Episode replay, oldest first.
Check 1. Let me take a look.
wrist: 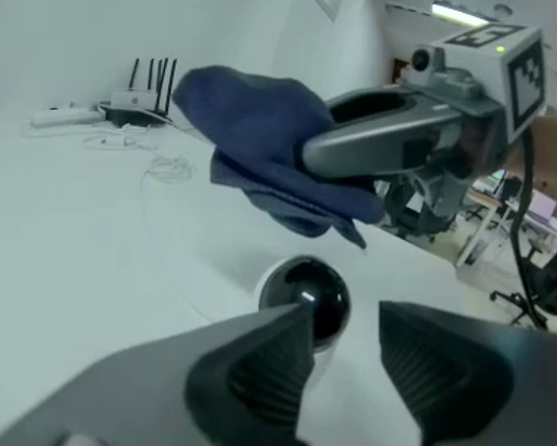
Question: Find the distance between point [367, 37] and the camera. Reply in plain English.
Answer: Around 1932 millimetres.

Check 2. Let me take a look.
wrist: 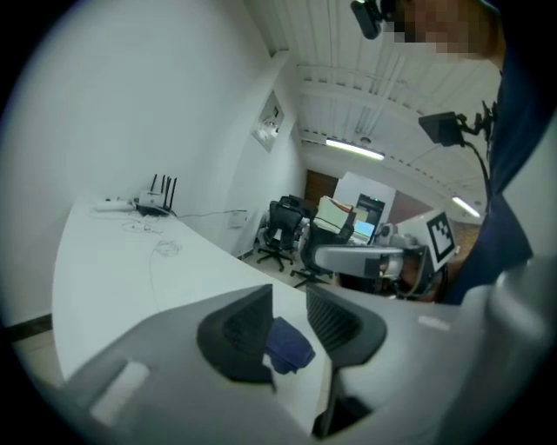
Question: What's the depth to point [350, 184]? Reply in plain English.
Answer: Looks like 3918 millimetres.

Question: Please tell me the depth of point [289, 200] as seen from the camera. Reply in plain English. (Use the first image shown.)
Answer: It's about 121 millimetres away.

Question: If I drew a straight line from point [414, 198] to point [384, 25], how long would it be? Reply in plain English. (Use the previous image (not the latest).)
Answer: Looks like 2899 millimetres.

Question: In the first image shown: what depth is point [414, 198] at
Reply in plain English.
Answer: That's 1238 millimetres.

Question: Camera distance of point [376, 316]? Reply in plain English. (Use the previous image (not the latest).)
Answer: Roughly 240 millimetres from the viewpoint.

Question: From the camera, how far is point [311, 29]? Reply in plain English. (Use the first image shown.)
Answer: Somewhere near 1015 millimetres.

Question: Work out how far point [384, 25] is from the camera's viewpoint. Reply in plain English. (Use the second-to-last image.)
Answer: Roughly 2161 millimetres.

